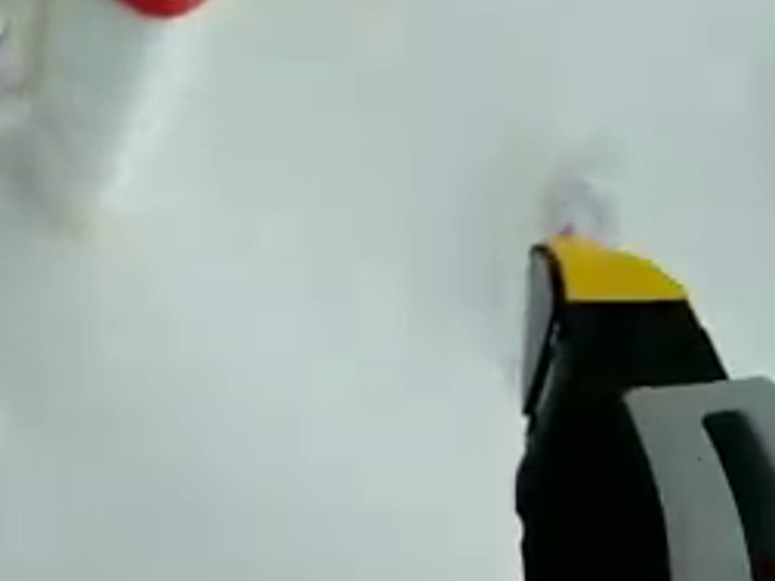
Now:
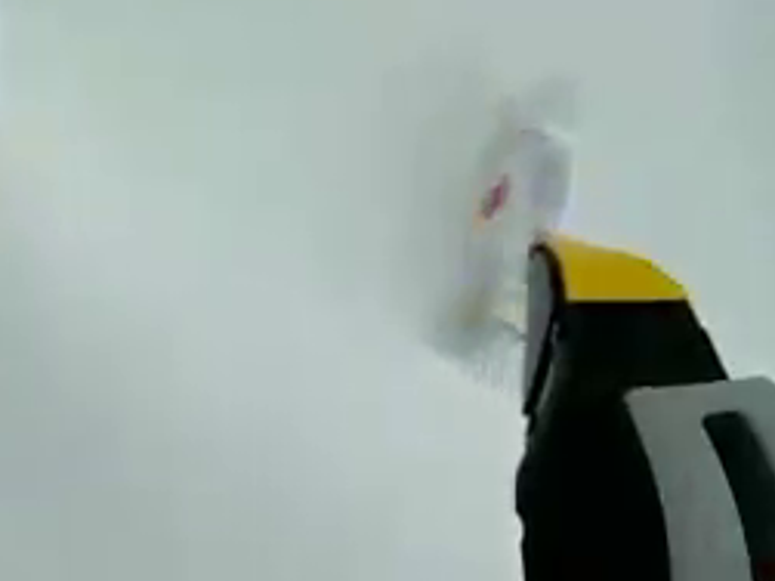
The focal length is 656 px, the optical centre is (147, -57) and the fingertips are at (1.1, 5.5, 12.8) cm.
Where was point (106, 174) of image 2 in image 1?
[234, 228]
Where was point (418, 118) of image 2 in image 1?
[487, 176]
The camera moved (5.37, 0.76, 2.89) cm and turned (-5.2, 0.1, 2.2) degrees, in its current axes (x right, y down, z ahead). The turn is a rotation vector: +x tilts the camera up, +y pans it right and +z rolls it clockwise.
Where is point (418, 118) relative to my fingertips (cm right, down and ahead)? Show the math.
Same point in image 1: (487, 176)
Lens distortion: too large to triangulate
Depth: about 25.3 cm
Right of the camera: about 11.4 cm
Down from the camera: about 7.4 cm
From the fingertips = (right, down, depth) - fingertips = (11.4, 7.4, 25.3) - (1.1, 5.5, 12.8) = (10.3, 1.9, 12.5) cm
Between the fingers? no
